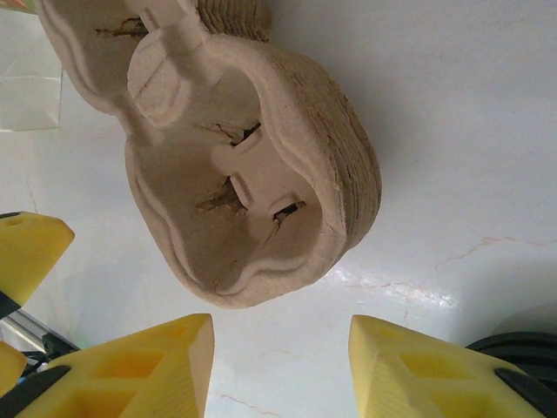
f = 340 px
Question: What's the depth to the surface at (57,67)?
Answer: 32.2 cm

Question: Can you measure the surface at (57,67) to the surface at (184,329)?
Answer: 34.7 cm

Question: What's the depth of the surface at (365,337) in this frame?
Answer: 7.8 cm

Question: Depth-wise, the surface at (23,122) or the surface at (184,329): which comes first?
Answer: the surface at (184,329)

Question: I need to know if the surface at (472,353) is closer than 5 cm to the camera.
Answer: no

